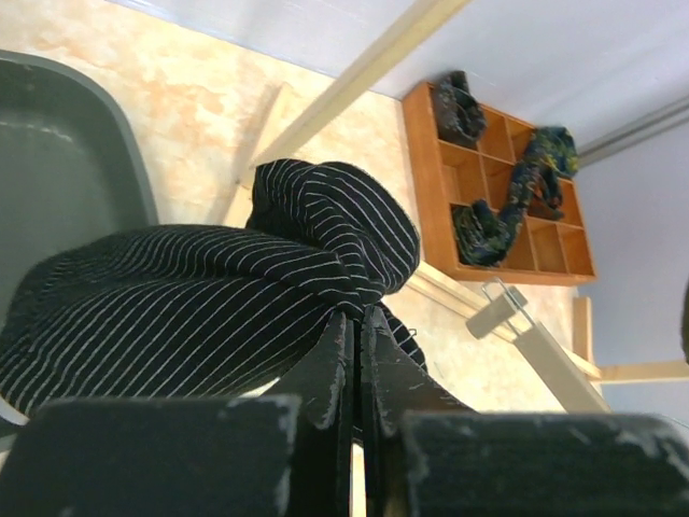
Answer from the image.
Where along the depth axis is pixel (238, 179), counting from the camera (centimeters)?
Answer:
About 46.5 centimeters
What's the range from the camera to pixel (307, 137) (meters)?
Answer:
About 0.362 meters
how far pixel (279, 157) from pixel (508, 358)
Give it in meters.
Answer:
About 0.434 meters
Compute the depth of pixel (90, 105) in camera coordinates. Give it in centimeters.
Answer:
About 35.2 centimeters
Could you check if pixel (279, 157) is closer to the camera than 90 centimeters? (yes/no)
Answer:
Yes
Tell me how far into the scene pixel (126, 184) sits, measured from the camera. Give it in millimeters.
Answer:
About 361 millimeters
